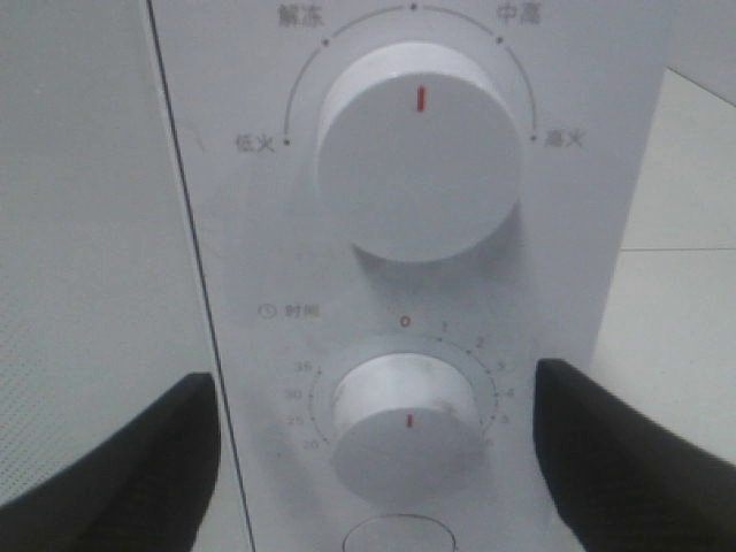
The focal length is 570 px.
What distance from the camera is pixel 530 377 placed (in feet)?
0.48

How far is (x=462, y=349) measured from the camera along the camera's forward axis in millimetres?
142

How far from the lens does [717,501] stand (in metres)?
0.07

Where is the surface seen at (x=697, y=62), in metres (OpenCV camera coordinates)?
(0.464, -0.269, 0.819)

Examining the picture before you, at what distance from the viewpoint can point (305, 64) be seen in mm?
107

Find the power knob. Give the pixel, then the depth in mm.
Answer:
(416, 148), 98 mm

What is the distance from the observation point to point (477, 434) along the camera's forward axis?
13.7 centimetres

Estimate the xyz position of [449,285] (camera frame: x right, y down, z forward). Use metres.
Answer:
(0.019, 0.007, 0.132)

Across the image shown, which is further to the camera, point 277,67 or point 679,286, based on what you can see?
point 679,286

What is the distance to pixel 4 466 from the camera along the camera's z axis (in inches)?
6.55

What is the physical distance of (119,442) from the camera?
8.8 cm

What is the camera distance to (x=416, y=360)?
0.462 feet

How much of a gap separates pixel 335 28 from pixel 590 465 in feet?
0.28

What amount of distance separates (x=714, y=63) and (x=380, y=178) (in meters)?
0.85

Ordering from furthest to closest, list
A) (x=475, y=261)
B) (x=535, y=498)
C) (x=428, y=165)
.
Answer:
(x=535, y=498) > (x=475, y=261) > (x=428, y=165)

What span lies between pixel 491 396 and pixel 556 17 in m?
0.09

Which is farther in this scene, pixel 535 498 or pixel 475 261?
pixel 535 498

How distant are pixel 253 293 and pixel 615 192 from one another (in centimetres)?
8.3
